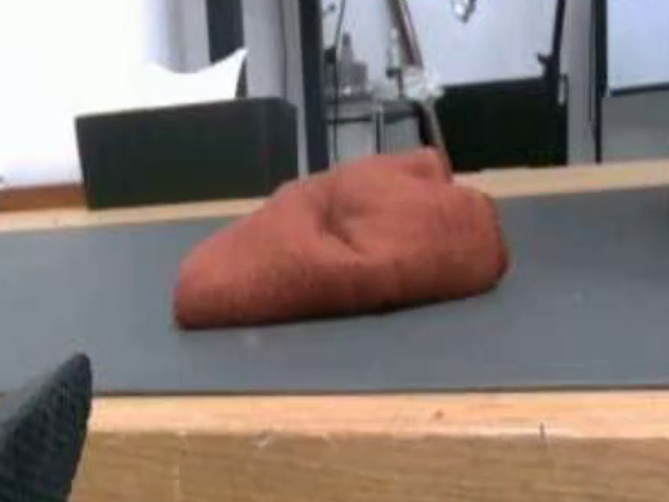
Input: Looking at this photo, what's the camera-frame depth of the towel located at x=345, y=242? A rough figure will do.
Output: Roughly 12 inches
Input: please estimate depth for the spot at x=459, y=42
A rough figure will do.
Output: Roughly 110 inches
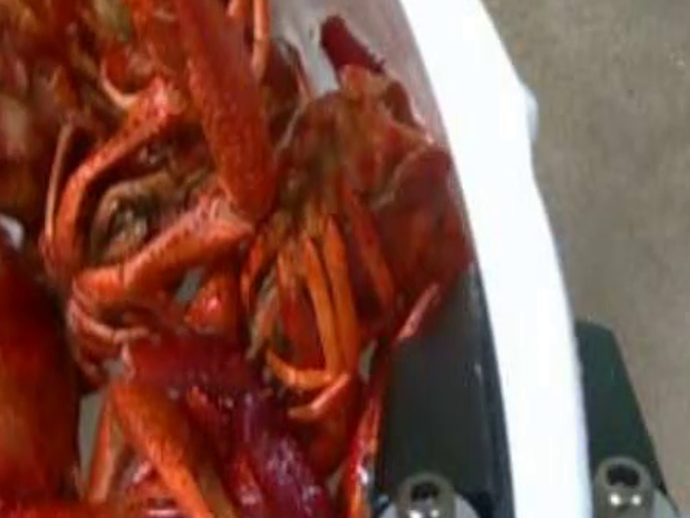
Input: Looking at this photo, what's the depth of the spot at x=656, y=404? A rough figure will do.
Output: Roughly 26 inches
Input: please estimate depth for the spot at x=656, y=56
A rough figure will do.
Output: Roughly 26 inches
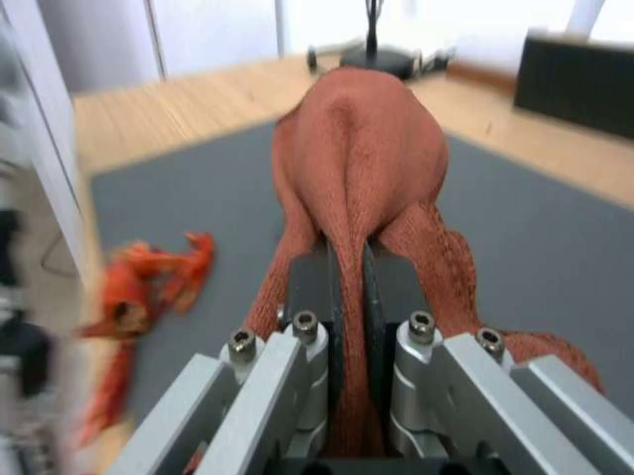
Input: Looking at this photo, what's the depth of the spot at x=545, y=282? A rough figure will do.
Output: Roughly 9 inches
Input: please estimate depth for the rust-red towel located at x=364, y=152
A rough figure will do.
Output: Roughly 5 inches
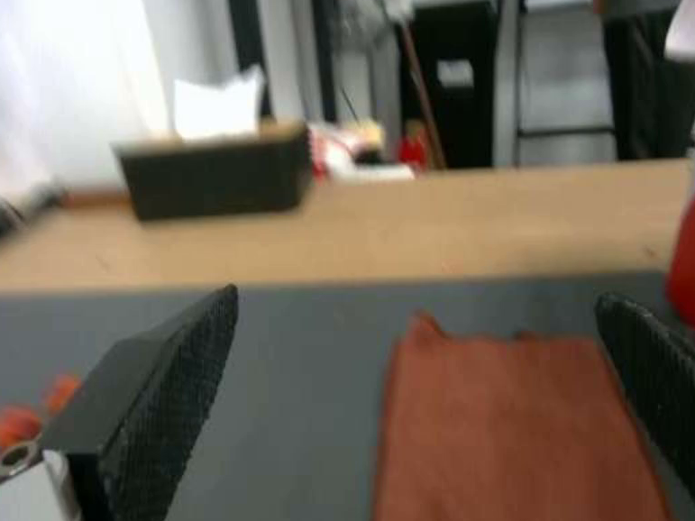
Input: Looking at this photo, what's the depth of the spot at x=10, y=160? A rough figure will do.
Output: Roughly 42 inches
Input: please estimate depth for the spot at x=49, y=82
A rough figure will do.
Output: Roughly 39 inches
